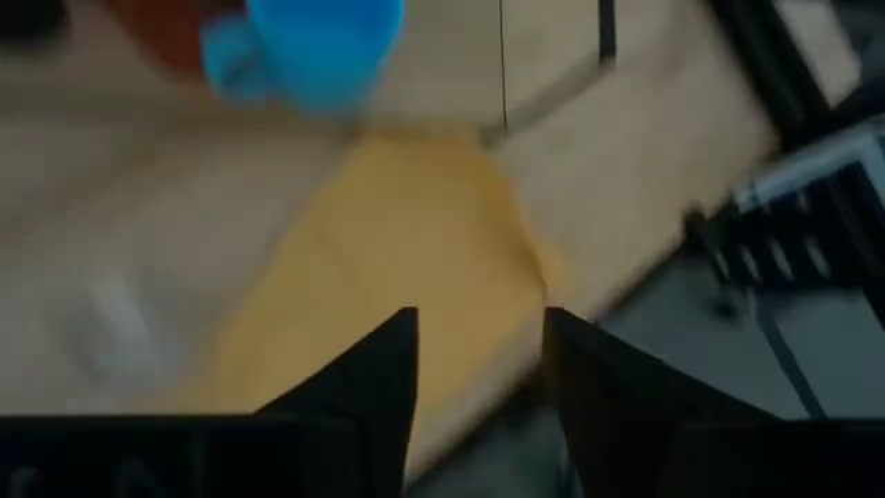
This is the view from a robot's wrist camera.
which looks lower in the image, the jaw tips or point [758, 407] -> Point [758, 407]
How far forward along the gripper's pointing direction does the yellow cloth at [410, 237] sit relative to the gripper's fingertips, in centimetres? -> 26.1cm
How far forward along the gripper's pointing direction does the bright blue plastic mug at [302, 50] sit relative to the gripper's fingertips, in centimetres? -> 16.8cm
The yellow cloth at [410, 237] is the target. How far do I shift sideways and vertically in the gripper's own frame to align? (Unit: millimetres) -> Left 41mm and down 60mm
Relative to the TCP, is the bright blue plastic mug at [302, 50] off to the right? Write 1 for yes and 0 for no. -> 0
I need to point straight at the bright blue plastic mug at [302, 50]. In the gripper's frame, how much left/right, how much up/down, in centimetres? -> Left 8.9cm and up 7.6cm
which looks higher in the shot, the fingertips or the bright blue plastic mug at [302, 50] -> The bright blue plastic mug at [302, 50]
